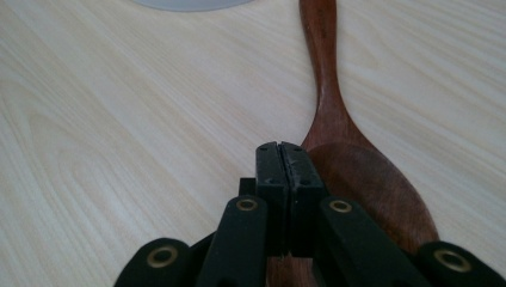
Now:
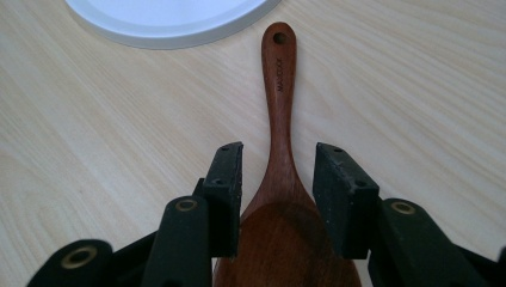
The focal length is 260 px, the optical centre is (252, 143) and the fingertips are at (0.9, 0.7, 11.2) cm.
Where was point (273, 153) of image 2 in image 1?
[321, 98]
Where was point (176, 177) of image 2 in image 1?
[215, 129]
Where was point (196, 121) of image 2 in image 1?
[233, 75]
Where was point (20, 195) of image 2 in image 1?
[54, 152]
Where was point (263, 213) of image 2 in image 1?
[316, 155]
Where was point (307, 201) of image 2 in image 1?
[363, 141]
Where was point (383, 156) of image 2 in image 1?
[438, 102]
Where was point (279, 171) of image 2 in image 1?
[331, 112]
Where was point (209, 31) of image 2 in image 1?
out of view
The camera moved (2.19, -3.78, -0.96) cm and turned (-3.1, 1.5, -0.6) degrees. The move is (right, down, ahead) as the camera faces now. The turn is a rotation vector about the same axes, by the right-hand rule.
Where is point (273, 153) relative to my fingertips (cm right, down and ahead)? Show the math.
Match in image 1: (321, 98)
Lens distortion: small
With the camera's turn undone = (321, 98) rotated by (3.1, -1.5, 0.6) degrees = (315, 84)
Parallax in y = 84 - 153 = -69 px
Pixels from centre = 84 - 143 = -59 px
Depth = (focal length × move down - pixels from centre × move ahead) / parallax = (260 × (-3.78) - (-59) × (-0.96)) / (-69) = (-982.8 - 56.64) / (-69) = -1039.44 / (-69) = 15.1 cm
Right of the camera = (x - centre x) × depth / focal length = (273 - 252) × 15.1 / 260 = 1.2 cm
Down from the camera = (y - centre y) × depth / focal length = (153 - 143) × 15.1 / 260 = 0.6 cm
From the fingertips = (right, down, depth) - fingertips = (1.2, 0.6, 15.1) - (0.9, 0.7, 11.2) = (0.3, -0.1, 3.9) cm
Between the fingers? no
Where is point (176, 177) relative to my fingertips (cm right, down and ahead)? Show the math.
Match in image 1: (215, 129)
Lens distortion: small
With the camera's turn undone = (215, 129) rotated by (3.1, -1.5, 0.6) degrees = (208, 114)
Parallax in y = 114 - 177 = -63 px
Pixels from centre = 114 - 143 = -29 px
Depth = (focal length × move down - pixels from centre × move ahead) / parallax = (260 × (-3.78) - (-29) × (-0.96)) / (-63) = (-982.8 - 27.84) / (-63) = -1010.64 / (-63) = 16.0 cm
Right of the camera = (x - centre x) × depth / focal length = (176 - 252) × 16.0 / 260 = -4.7 cm
Down from the camera = (y - centre y) × depth / focal length = (177 - 143) × 16.0 / 260 = 2.1 cm
From the fingertips = (right, down, depth) - fingertips = (-4.7, 2.1, 16.0) - (0.9, 0.7, 11.2) = (-5.6, 1.4, 4.8) cm
Between the fingers? no
